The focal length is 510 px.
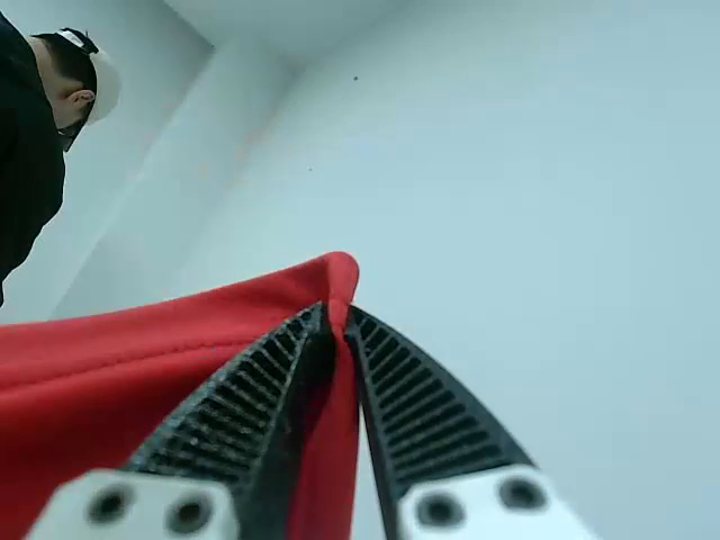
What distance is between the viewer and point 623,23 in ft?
2.257

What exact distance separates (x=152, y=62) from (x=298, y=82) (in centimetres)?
48.2

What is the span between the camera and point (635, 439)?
1.326 feet

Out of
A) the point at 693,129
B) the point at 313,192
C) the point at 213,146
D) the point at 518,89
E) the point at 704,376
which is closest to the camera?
the point at 704,376

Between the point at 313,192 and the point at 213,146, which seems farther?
the point at 213,146

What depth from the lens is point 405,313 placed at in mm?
692

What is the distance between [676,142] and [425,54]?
67.3 centimetres

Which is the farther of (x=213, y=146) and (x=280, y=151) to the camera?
(x=213, y=146)

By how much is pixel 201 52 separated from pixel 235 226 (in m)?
0.770

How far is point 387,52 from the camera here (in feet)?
4.146

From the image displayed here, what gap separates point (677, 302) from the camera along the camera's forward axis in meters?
0.439

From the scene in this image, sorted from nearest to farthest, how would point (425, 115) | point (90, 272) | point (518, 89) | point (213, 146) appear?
1. point (518, 89)
2. point (425, 115)
3. point (90, 272)
4. point (213, 146)

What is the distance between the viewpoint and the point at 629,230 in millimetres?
512

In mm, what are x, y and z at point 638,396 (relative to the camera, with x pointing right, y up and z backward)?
(233, -110, -421)

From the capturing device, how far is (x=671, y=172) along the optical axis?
0.512 m

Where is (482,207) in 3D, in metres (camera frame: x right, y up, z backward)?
(0.174, 0.074, -0.694)

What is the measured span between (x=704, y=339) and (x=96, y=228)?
5.138 ft

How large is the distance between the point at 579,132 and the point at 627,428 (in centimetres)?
37.5

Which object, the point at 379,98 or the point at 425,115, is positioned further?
the point at 379,98

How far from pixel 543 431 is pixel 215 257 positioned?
3.543ft

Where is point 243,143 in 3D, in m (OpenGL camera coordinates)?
(-0.366, 0.394, -1.691)

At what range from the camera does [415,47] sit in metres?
1.149

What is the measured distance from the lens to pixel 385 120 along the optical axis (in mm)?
1065
